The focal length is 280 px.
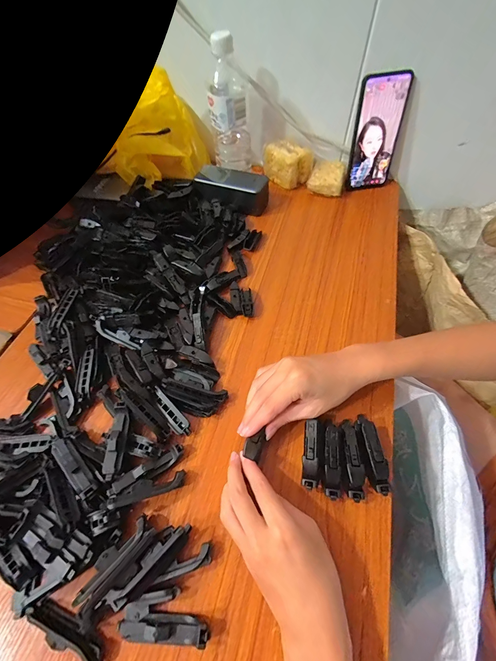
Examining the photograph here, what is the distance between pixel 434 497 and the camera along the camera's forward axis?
1.130 feet

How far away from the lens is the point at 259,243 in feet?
1.55

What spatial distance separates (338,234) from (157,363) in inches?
14.59

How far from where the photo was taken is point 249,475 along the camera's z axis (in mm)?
262

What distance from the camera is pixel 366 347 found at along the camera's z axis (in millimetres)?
294

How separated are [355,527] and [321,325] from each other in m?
0.22

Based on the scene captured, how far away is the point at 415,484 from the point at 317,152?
61.5cm

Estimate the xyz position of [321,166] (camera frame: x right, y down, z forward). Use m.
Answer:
(0.143, -0.321, 0.553)

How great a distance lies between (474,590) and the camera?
260 millimetres

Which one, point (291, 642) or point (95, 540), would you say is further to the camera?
point (95, 540)

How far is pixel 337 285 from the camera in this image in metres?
0.42

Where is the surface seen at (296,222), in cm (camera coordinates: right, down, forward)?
(8.7, -19.6, 51.0)

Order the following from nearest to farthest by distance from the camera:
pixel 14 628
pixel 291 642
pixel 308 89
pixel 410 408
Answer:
1. pixel 291 642
2. pixel 14 628
3. pixel 410 408
4. pixel 308 89

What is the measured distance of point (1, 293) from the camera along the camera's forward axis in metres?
0.44

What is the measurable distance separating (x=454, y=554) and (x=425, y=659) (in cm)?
12.2

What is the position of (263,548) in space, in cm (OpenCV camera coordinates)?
(1.2, 16.8, 21.6)

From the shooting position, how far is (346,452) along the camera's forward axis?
278 millimetres

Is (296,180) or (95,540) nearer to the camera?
(95,540)

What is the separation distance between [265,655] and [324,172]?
25.86 inches

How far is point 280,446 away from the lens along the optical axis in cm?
30.2

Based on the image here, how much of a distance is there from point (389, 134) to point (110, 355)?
0.58 meters

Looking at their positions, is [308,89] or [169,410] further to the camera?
[308,89]

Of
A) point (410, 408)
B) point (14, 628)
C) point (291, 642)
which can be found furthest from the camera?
point (410, 408)
